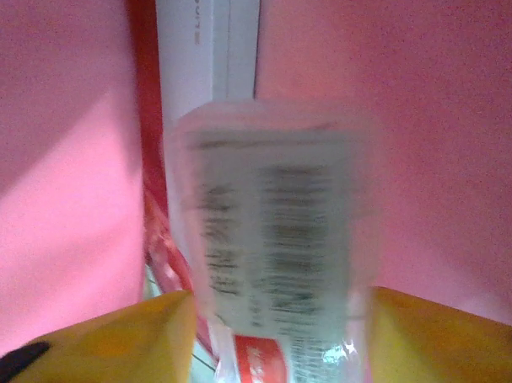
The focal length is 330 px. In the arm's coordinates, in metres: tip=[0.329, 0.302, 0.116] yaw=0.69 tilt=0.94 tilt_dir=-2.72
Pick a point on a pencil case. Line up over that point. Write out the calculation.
Pencil case: pixel (270, 207)
Going straight down, the gripper lands at: (277, 307)
Error right in the image ≈ 0.007 m (measured parallel to the ground, though from here the point appears left of the landing spot)
Error up in the image ≈ 0.033 m
Image right, in the arm's axes = (cos(yaw), sin(yaw)) = (cos(0.69), sin(0.69)) = (0.771, 0.637)
Image up, in the arm's axes = (-sin(yaw), cos(yaw)) = (-0.637, 0.771)
Move = error right × image right + error up × image up = 0.007 × (0.771, 0.637) + 0.033 × (-0.637, 0.771) = (-0.016, 0.030) m
Goal = tip + move = (0.329, 0.302) + (-0.016, 0.030) = (0.313, 0.332) m
Distance to move = √((-0.016)² + 0.030²) = 0.034 m
Already lined up (within 0.02 m)? 0.034 ≥ 0.02, so no
